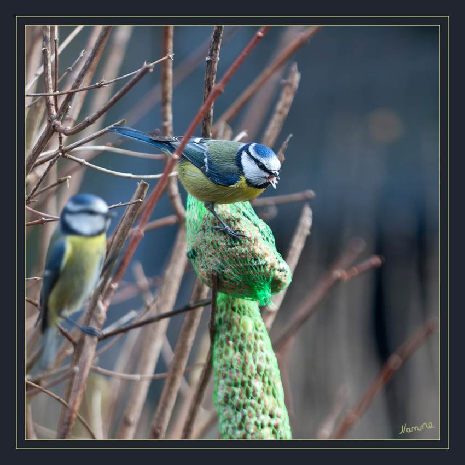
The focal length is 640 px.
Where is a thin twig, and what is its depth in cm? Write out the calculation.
Location: (173, 161)
Edges: (103, 303), (267, 25)
Span in pixels = sqrt((267 - 103)^2 + (303 - 25)^2) = 323 px
Actual span ≈ 21.0 cm
Depth = focal length * actual span / span in pixels = 640 * 21.0 / 323 = 41.6 cm
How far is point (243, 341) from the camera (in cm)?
57.1
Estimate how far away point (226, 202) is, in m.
0.609
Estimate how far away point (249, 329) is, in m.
0.579
